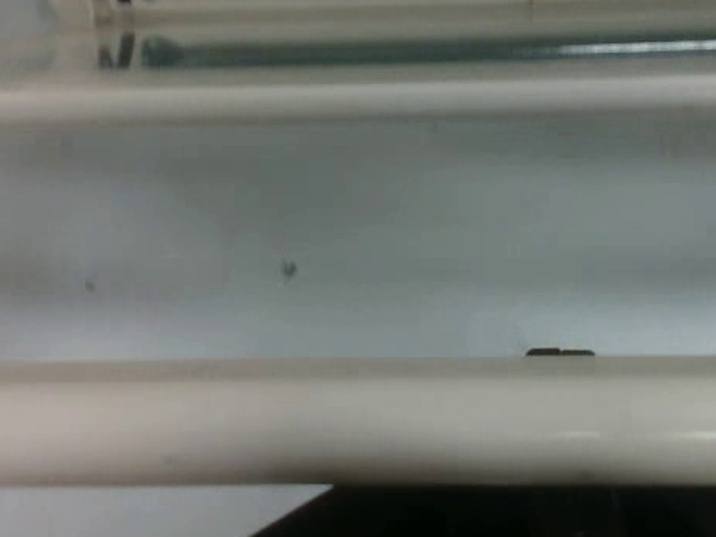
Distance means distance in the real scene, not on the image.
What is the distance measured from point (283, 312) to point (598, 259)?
0.405 feet

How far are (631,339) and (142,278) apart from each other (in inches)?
7.46

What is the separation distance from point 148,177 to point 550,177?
0.17 metres

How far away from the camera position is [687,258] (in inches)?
14.03

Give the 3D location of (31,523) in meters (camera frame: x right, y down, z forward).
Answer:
(-0.111, 0.087, 0.335)

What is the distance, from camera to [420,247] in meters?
0.37

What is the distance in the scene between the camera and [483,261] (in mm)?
365

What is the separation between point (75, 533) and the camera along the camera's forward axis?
33.2 centimetres

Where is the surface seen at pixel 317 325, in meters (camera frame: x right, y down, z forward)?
(-0.015, 0.022, 0.359)

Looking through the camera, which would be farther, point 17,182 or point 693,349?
point 17,182

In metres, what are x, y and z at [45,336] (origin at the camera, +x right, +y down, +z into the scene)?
(-0.118, 0.025, 0.368)

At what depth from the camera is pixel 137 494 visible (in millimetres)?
336

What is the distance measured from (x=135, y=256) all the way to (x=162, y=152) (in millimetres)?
51

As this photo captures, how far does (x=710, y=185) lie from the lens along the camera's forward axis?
14.57 inches

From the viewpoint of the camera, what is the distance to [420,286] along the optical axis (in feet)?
1.19

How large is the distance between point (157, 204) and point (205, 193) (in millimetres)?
20

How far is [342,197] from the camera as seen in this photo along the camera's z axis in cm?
38.5

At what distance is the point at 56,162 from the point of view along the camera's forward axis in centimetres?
40.8
